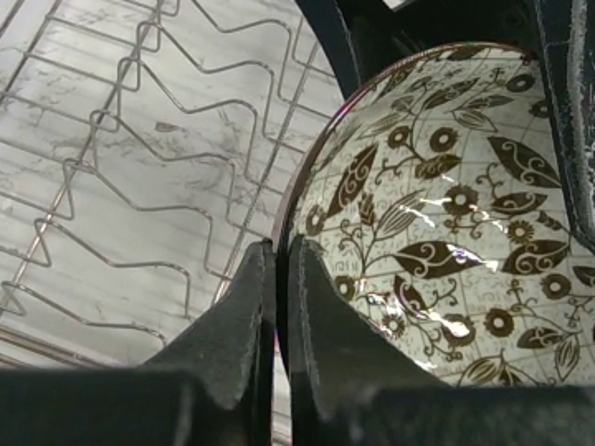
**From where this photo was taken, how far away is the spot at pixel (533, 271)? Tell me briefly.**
The distance between the lens and the spot at pixel (533, 271) is 19.3 cm.

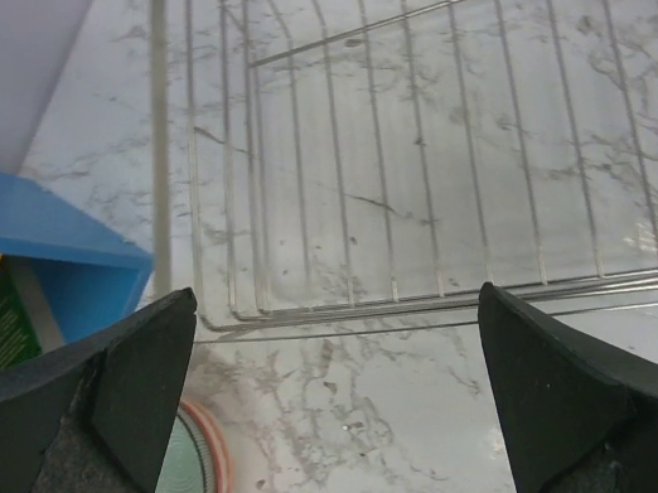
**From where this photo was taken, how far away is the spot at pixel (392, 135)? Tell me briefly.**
The distance between the lens and the spot at pixel (392, 135) is 35.6 cm.

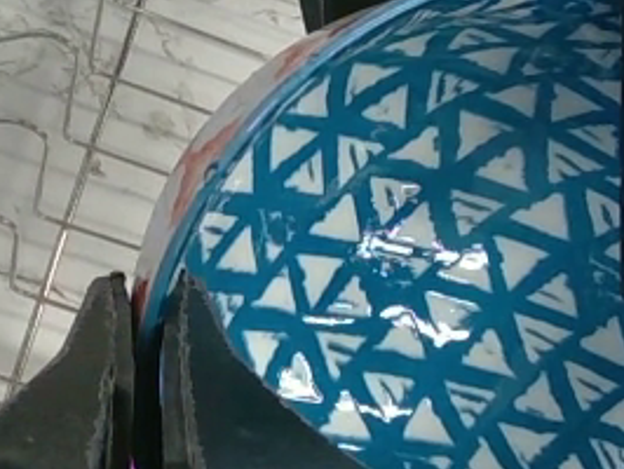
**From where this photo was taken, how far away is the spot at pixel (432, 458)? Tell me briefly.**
The distance between the lens and the spot at pixel (432, 458) is 19.1 cm.

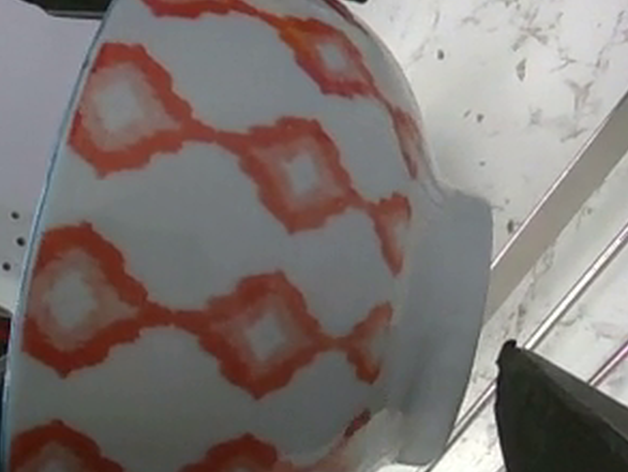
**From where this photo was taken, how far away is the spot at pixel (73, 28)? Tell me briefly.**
The distance between the lens and the spot at pixel (73, 28) is 79.2 cm.

